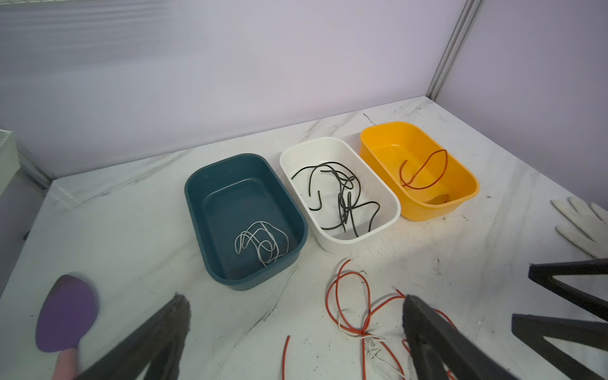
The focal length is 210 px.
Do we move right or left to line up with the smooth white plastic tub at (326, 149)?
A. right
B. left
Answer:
A.
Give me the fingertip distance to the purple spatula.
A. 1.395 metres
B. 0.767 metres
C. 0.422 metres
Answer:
C.
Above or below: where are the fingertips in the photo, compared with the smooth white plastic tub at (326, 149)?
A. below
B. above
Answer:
A.
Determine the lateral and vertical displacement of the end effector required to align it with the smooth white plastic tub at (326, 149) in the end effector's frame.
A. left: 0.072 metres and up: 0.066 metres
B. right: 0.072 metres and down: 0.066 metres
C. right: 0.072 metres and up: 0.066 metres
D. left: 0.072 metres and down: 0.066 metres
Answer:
B.
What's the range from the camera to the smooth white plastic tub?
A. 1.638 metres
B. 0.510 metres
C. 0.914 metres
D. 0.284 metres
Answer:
B.
